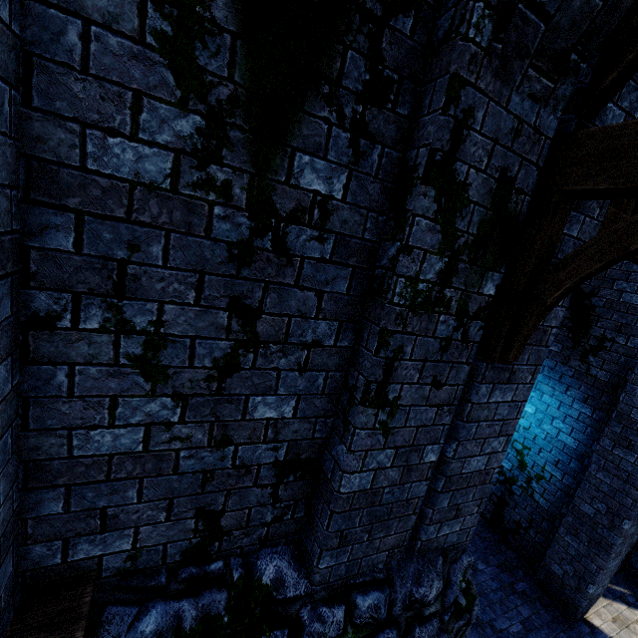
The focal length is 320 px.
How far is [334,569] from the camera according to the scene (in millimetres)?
2633

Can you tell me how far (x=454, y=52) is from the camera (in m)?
1.75

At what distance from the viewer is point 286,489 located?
2.54 metres

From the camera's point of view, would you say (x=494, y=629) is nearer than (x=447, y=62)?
No

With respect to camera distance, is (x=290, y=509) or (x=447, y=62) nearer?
(x=447, y=62)

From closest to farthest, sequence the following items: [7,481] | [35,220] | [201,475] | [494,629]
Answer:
1. [35,220]
2. [7,481]
3. [201,475]
4. [494,629]

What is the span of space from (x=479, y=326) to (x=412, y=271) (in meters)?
0.85

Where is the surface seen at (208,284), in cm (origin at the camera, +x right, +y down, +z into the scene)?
(-63, -20, 183)

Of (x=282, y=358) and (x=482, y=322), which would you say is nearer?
(x=282, y=358)

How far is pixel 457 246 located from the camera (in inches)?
82.9

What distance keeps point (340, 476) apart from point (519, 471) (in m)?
7.34

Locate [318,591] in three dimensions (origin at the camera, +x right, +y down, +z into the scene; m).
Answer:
(0.00, 2.25, 2.64)

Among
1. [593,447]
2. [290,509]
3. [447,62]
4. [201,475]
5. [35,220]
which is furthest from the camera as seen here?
[593,447]

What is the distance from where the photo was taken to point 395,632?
111 inches

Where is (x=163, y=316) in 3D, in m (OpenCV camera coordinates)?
(-0.87, -0.01, 1.78)

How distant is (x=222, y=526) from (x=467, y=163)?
302 cm

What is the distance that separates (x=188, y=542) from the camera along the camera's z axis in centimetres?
232

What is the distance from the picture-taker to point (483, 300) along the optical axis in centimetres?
237

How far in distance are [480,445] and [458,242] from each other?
1960mm

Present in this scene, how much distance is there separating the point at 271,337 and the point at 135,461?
44.4 inches

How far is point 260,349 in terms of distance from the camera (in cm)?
208

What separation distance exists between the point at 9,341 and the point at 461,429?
121 inches

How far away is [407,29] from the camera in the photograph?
1.84 meters
